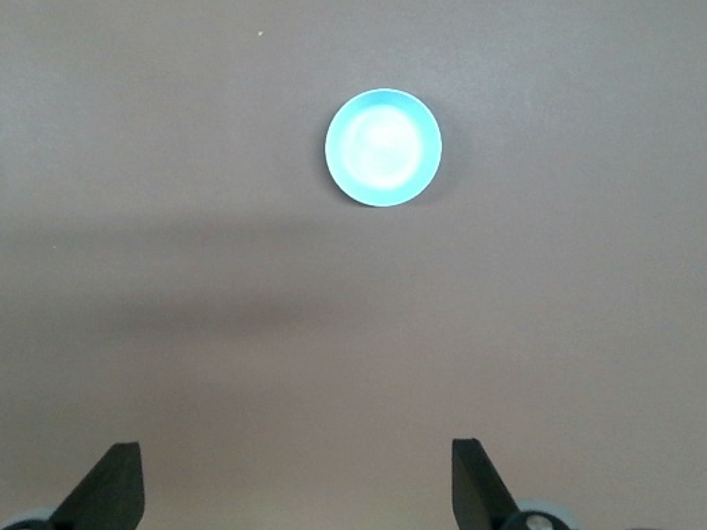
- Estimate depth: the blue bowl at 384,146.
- Looks like 58 cm.
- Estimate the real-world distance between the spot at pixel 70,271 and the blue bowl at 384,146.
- Close to 40 cm.
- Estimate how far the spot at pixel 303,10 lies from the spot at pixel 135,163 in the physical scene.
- Best guess: 25 cm.
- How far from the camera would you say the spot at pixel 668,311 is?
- The camera is 63 cm from the spot at pixel 668,311.
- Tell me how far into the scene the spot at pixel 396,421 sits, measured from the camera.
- Approximately 65 cm.
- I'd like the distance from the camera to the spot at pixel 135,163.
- The depth is 59 cm.
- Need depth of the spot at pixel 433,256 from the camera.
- It's roughly 61 cm from the lens.
